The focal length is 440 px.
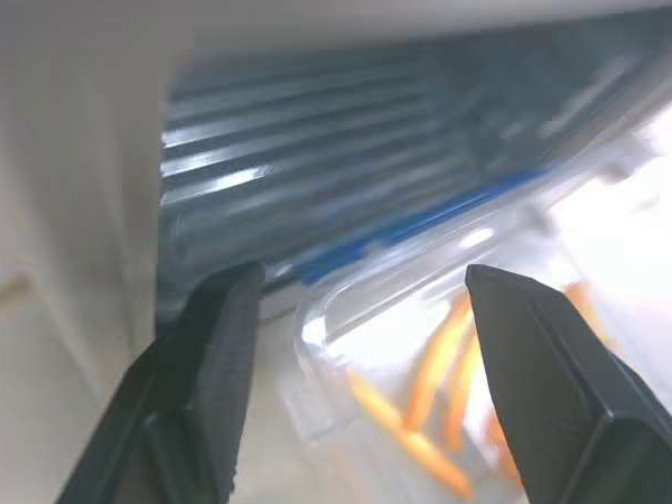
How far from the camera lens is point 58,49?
63mm

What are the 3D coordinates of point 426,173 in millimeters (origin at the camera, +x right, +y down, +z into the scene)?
(49, -43, 241)

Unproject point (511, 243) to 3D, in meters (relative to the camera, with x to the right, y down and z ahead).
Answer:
(0.105, -0.005, 0.265)

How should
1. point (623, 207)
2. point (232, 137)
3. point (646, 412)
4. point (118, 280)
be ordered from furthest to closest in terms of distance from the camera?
1. point (623, 207)
2. point (232, 137)
3. point (118, 280)
4. point (646, 412)

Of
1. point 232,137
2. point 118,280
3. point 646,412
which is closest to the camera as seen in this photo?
point 646,412

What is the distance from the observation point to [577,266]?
0.28 metres

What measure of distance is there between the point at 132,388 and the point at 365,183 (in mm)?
178

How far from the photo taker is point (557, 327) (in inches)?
2.72

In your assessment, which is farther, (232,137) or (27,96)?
(232,137)

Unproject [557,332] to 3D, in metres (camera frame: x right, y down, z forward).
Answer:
(0.034, 0.012, 0.068)

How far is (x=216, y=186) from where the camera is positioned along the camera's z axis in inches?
7.72

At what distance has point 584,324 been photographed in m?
0.07

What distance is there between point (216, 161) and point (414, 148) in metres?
0.11

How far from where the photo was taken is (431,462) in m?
0.20

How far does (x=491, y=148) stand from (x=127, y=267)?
23.1 cm

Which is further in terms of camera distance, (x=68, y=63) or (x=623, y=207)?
(x=623, y=207)

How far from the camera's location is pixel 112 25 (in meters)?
0.06

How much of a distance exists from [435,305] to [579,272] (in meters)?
0.11

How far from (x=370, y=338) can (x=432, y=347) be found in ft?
0.11

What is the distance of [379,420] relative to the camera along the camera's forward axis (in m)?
0.20

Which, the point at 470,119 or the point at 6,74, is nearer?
the point at 6,74

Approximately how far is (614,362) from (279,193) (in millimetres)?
163

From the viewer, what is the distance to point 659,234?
1.033ft
